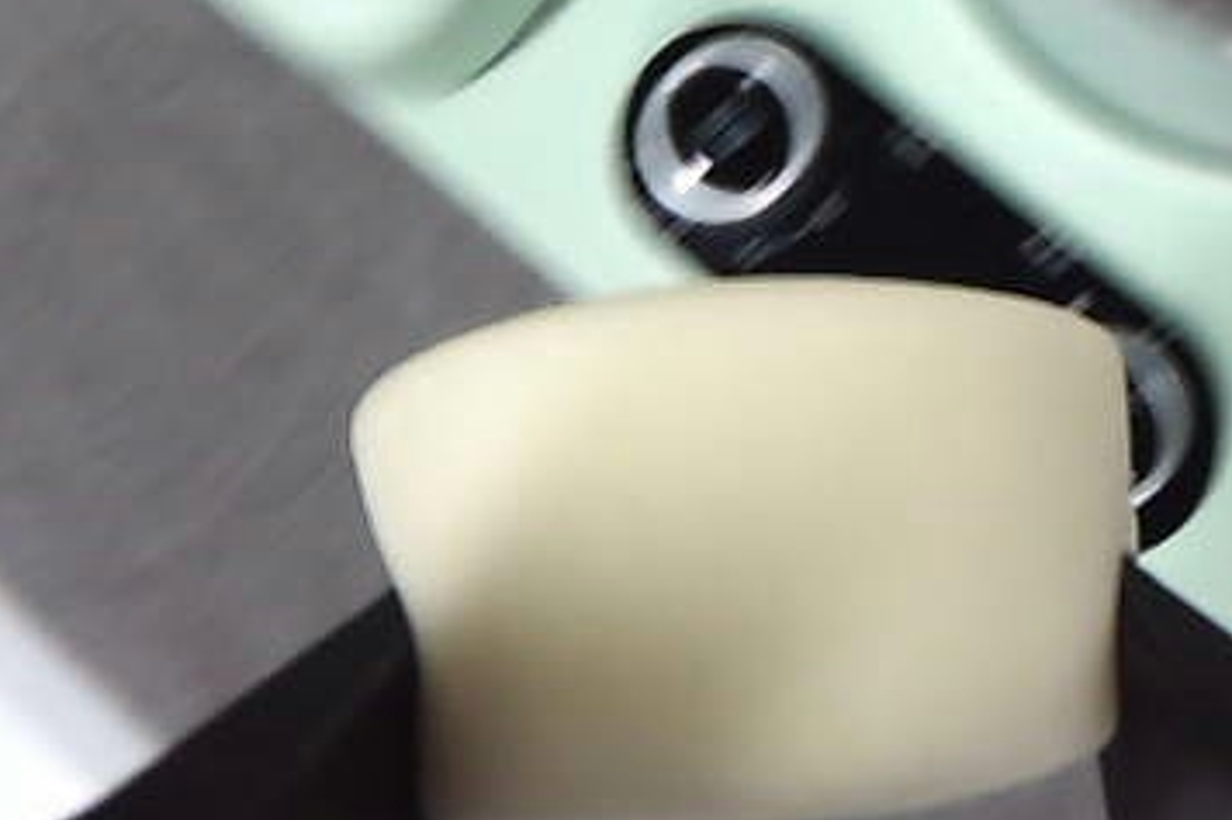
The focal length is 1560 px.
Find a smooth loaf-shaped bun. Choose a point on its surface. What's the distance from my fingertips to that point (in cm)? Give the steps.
Where the fingertips would meet: pixel (780, 614), depth ≈ 12.3 cm
Smooth loaf-shaped bun: pixel (752, 555), depth ≈ 9.5 cm
Ahead = object depth − fingertip depth = 9.5 − 12.3 = -2.8 cm
Right of the fingertips ≈ -0.2 cm
Down from the fingertips ≈ -1.0 cm
Straight-line distance = √(ahead² + right² + down²) = √((-2.8)² + (-0.2)² + (-1.0)²) = 3.0 cm
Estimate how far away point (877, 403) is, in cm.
9.7
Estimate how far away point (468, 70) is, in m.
0.307
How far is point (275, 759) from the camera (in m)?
0.090
